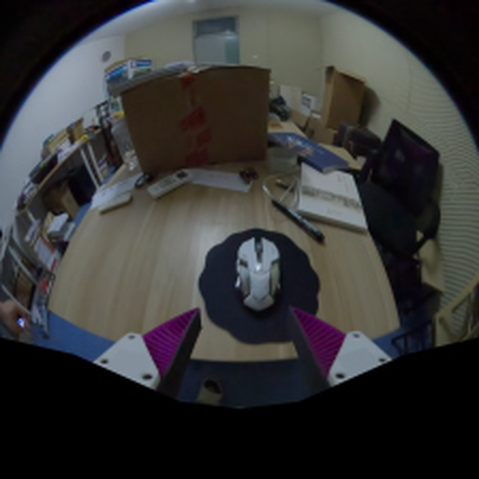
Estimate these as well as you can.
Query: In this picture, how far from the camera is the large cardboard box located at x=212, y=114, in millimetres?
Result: ~425 mm.
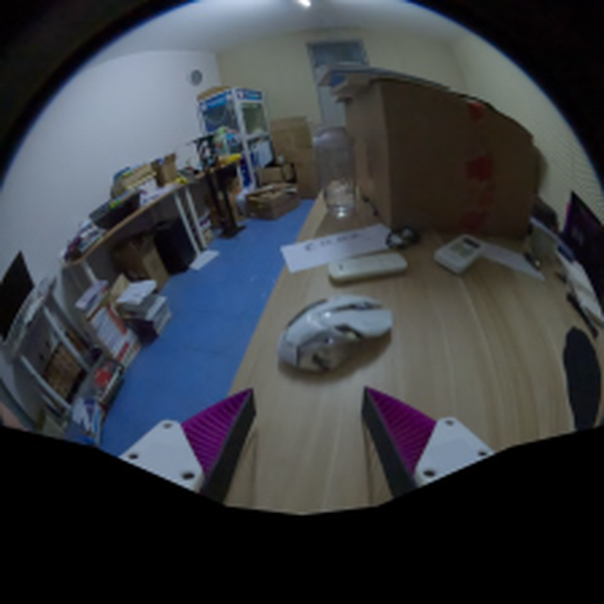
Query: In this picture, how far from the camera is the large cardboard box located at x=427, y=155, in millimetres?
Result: ~312 mm.
